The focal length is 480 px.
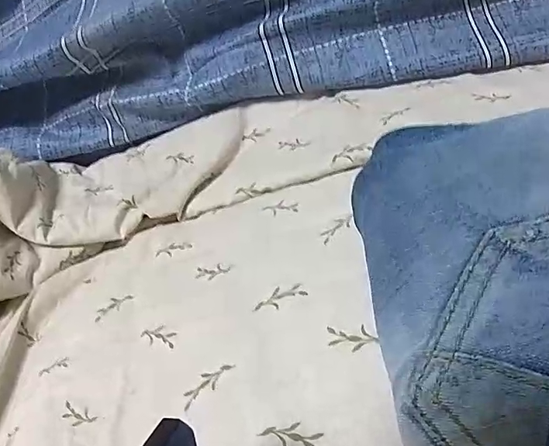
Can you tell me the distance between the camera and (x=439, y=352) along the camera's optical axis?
126 mm

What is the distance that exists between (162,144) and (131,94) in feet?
0.173

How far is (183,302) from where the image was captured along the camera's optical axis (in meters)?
0.248

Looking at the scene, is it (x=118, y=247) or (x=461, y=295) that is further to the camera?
(x=118, y=247)

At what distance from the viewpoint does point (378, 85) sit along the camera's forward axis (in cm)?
34.5

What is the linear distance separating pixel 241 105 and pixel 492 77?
0.636ft

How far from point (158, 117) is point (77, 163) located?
92mm

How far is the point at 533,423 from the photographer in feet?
0.319

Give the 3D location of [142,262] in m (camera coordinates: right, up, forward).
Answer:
(-0.085, -0.023, 0.297)

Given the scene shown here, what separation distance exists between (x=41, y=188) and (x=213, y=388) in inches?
9.79

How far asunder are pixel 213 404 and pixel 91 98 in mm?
305

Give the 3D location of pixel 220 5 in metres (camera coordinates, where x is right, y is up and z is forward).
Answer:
(-0.047, 0.167, 0.338)

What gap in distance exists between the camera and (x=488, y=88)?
11.97 inches

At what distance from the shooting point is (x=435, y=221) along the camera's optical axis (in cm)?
15.4

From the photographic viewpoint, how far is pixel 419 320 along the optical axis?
0.459 feet

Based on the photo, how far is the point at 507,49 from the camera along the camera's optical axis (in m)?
0.314

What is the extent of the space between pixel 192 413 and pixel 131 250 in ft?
0.509

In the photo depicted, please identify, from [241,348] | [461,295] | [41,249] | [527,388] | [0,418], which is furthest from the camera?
[41,249]

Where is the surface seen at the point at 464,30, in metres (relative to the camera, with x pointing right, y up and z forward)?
(0.137, 0.153, 0.325)

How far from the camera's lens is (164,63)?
37.4cm

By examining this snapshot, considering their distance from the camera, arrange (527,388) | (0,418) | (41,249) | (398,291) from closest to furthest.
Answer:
(527,388), (398,291), (0,418), (41,249)

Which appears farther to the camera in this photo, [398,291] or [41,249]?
[41,249]

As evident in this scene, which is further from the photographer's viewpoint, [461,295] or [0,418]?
[0,418]
